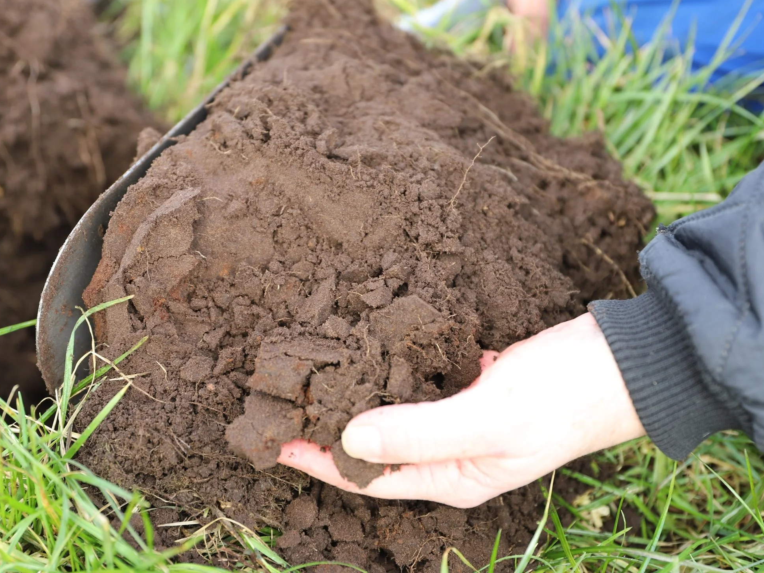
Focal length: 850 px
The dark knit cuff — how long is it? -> 7.8 cm.
